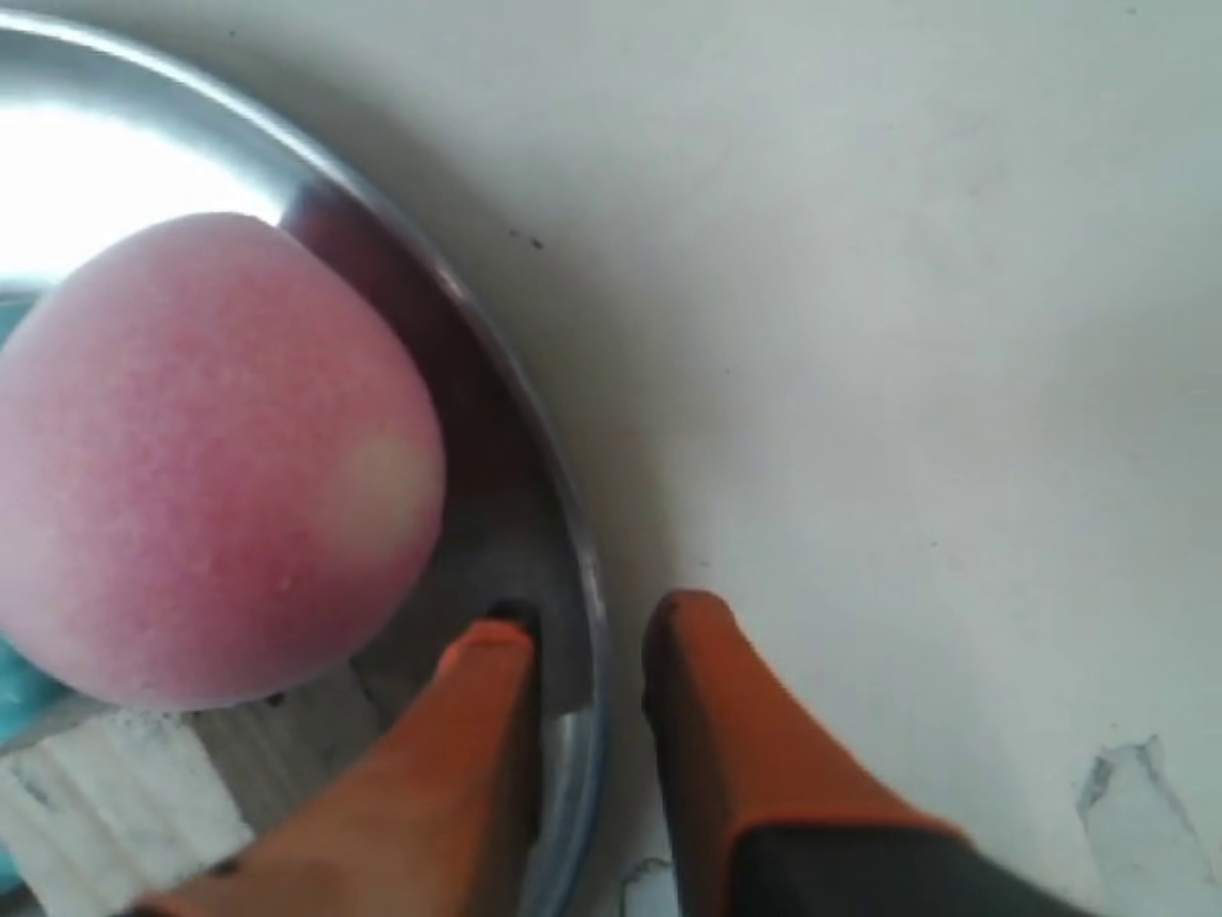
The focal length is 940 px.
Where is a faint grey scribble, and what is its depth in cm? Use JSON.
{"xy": [1123, 772], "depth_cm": 19.0}
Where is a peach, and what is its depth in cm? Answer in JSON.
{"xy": [191, 499], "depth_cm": 13.2}
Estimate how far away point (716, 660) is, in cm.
9.8
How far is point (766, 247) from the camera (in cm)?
17.9
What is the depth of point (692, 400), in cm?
18.8
